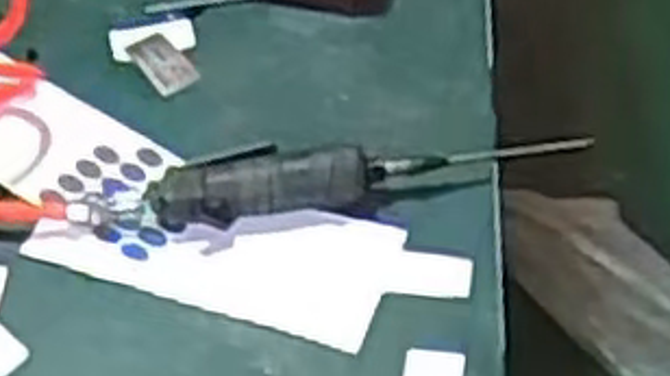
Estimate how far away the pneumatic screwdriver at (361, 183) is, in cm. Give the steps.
Edges: (63, 212), (593, 144)
Physical size parallel to the image plane ≈ 37.1 cm
Apparent size = √((593 - 63)² + (212 - 144)²) = 534 px
Focal length ≈ 1380 px
Distance = focal length · physical size / apparent size = 1380 · 37.1 / 534 = 95.9 cm
